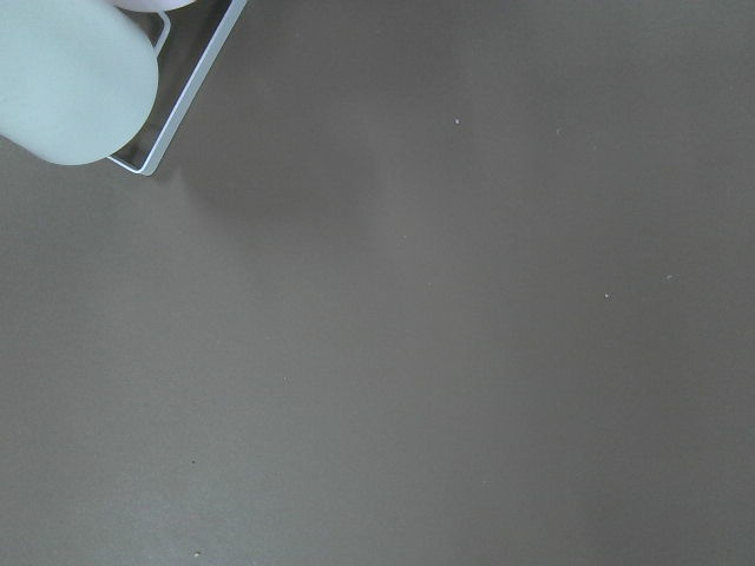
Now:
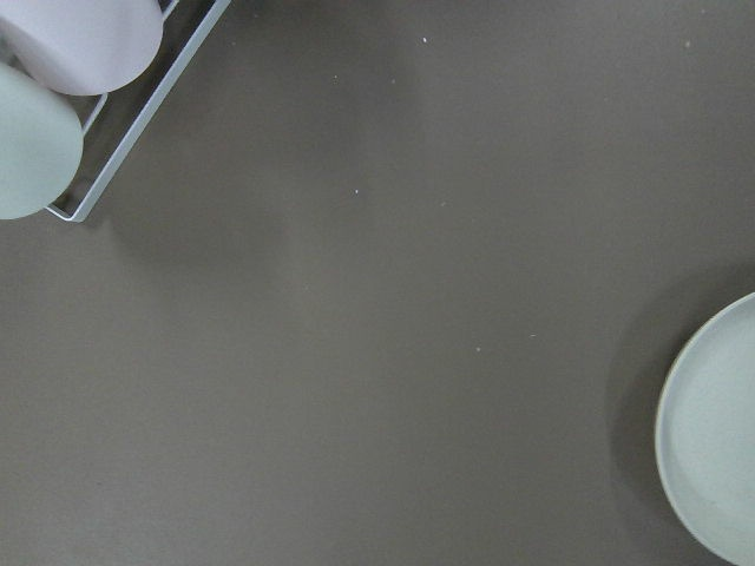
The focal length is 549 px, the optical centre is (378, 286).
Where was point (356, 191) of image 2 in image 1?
[457, 118]
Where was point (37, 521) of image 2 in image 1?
[130, 505]
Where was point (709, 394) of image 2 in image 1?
out of view
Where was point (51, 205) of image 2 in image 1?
[116, 156]
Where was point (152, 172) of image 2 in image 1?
[225, 113]
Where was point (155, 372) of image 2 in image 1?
[244, 337]
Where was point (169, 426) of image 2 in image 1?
[264, 396]
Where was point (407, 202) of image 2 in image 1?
[516, 126]
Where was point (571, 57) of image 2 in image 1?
out of view
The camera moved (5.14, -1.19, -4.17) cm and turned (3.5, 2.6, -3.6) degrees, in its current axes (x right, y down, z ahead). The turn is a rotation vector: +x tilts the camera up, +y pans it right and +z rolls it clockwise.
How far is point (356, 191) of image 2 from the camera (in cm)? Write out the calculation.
In image 1: (457, 118)
Lens distortion: small
Without the rotation = (457, 118) rotated by (-3.5, -2.6, 3.6) degrees = (440, 159)
Parallax in x = 440 - 356 = 84 px
Pixels from centre = 440 - 378 = 62 px
Depth = (focal length * move right - pixels from centre * move ahead) / parallax = (549 * 5.14 - 62 * (-4.17)) / 84 = (2821.86 - (-258.54)) / 84 = 3080.4 / 84 = 36.7 cm
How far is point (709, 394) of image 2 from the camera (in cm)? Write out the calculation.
In image 1: out of view, so can't triangulate
Depth by eye ≈ 38.3 cm
